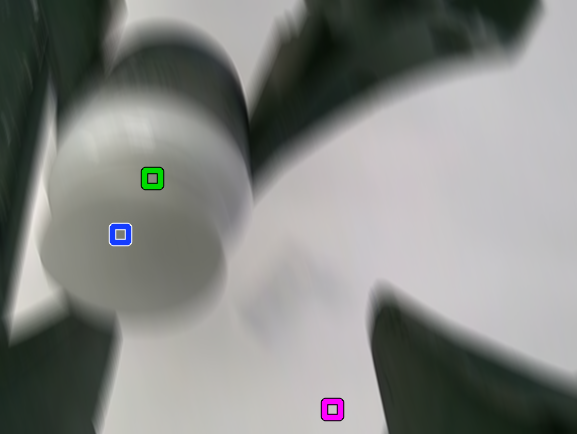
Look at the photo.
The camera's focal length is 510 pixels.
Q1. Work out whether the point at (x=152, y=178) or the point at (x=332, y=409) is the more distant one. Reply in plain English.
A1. Out of the point at (x=152, y=178) and the point at (x=332, y=409), the one further from the camera is the point at (x=332, y=409).

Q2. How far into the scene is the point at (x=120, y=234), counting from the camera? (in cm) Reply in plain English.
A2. The point at (x=120, y=234) lies at roughly 10.1 cm from the camera.

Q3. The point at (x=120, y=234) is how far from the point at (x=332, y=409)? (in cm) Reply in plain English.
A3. The 3D distance between the point at (x=332, y=409) and the point at (x=120, y=234) comes to 46.0 cm.

